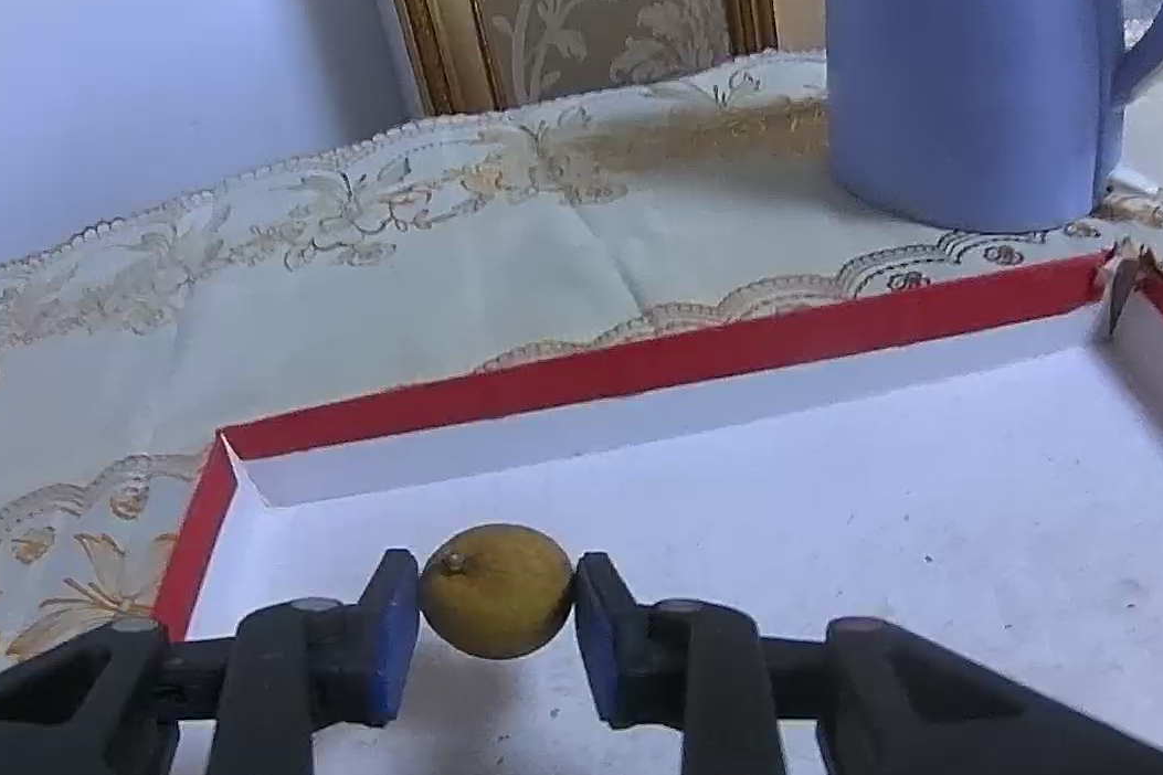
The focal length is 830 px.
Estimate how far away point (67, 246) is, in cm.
54.2
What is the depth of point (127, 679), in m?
0.080
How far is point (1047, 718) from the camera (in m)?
0.062
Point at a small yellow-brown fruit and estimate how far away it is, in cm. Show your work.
Position in the image: (498, 579)
Edge pixels: (495, 524), (495, 658)
Apparent size = 658 - 524 = 134 px
Physical size ≈ 2.4 cm
Distance from the camera = focal length · physical size / apparent size = 830 · 2.4 / 134 = 14.9 cm
